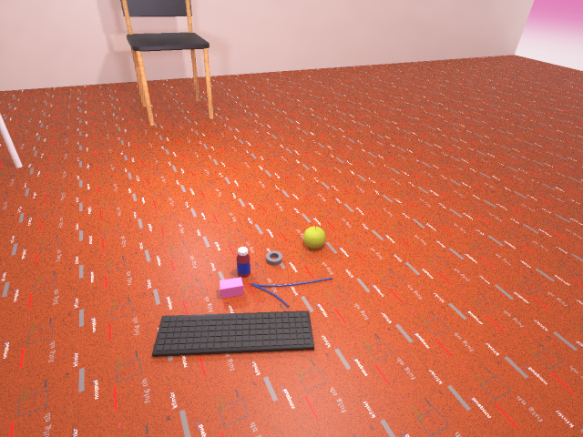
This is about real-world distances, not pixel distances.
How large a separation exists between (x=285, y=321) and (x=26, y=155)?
171.1cm

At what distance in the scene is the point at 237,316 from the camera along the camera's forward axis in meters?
1.077

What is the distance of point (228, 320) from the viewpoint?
1062 millimetres

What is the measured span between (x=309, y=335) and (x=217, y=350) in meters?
0.255

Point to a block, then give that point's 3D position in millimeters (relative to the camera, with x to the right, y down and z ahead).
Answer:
(231, 287), at (-186, 214, 1138)

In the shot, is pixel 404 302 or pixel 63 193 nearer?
pixel 404 302

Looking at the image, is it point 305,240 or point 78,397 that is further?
point 305,240

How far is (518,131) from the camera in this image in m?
2.478

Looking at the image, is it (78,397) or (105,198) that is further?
(105,198)

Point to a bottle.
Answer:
(243,262)

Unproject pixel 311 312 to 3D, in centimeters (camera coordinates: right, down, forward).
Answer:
(6.3, 28.9, 112.1)

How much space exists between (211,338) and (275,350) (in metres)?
0.180

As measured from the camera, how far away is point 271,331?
1037mm

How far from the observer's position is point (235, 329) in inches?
41.07

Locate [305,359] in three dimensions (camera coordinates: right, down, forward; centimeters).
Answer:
(3.8, 38.0, 98.9)

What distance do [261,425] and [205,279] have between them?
1.678ft

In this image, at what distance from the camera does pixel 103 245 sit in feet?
4.394

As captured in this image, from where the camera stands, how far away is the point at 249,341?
1.010 m

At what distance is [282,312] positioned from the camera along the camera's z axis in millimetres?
1099
